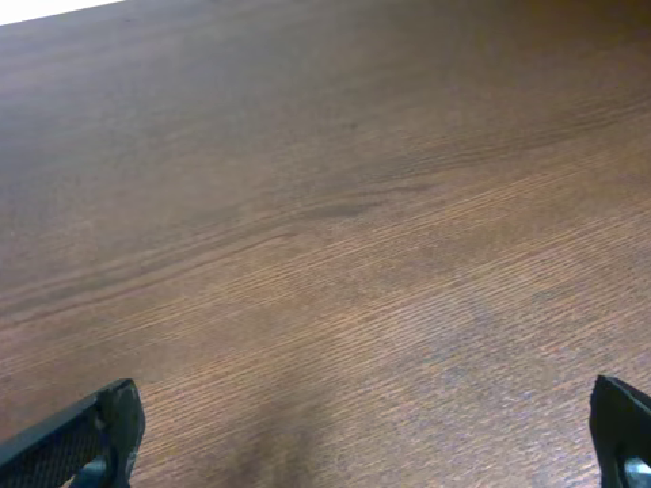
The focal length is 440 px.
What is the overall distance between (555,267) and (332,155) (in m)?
0.169

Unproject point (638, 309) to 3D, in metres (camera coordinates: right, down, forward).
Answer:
(0.170, 0.036, 0.227)

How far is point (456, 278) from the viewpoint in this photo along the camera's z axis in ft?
0.820

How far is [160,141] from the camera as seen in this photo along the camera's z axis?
0.350m

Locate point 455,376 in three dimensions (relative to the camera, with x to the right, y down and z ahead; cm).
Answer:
(6.4, 6.6, 21.4)

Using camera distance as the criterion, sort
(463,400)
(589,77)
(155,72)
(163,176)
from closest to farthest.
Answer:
(463,400)
(163,176)
(589,77)
(155,72)

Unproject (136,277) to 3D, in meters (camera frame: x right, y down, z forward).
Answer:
(-0.112, 0.020, 0.269)

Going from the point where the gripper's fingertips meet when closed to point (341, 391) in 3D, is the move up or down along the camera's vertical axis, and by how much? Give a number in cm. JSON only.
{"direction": "down", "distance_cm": 3.7}

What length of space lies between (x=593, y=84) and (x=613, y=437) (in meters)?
0.368

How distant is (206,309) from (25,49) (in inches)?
15.55

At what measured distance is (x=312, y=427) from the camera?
0.205 m

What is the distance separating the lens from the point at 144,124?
14.41 inches

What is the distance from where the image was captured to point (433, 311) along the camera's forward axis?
23.8cm

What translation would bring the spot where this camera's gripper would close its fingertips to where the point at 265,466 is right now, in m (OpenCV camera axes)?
(-0.033, 0.065, 0.102)

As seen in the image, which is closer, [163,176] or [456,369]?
[456,369]

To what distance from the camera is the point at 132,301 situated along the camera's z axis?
10.18 inches

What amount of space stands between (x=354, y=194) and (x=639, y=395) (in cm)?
23.4

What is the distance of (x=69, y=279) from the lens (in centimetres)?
27.2

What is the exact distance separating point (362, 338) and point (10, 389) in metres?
0.180

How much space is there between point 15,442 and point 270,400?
0.152 metres

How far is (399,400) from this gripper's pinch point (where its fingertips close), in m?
0.126

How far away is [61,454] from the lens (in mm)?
76

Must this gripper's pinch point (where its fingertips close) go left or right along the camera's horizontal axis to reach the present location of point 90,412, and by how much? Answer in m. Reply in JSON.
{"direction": "left", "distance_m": 0.049}

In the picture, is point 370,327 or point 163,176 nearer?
point 370,327

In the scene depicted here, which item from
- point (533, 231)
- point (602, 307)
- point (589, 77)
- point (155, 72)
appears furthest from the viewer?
point (155, 72)

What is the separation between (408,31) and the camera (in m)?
0.434

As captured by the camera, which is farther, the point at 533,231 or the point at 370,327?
the point at 533,231
